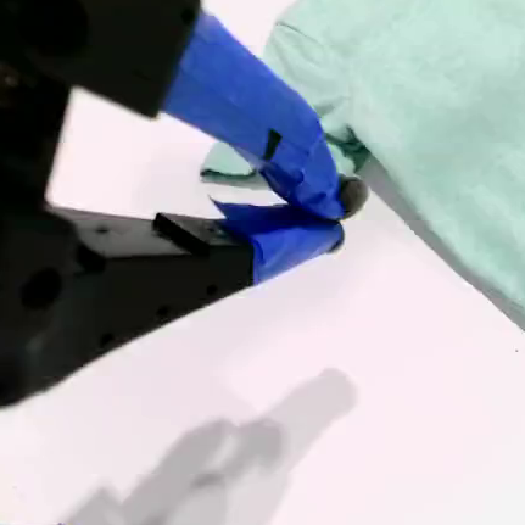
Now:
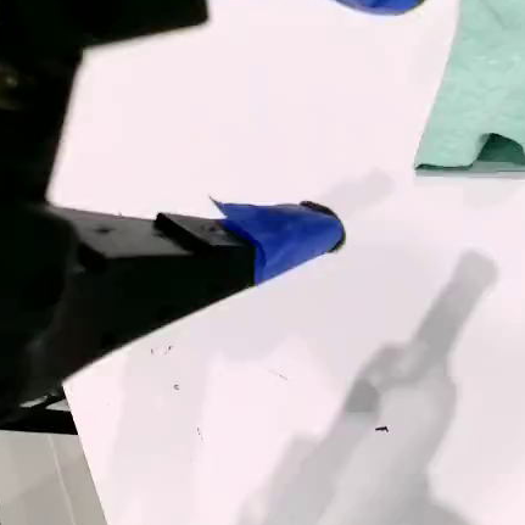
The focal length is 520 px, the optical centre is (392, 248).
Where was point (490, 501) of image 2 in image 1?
[215, 381]
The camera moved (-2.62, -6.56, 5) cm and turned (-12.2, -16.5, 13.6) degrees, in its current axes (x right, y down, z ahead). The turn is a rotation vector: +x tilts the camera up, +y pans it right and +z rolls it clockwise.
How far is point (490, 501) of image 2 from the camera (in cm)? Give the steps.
In image 1: (215, 381)
Lens distortion: too large to triangulate
Depth by eye ≈ 15.9 cm
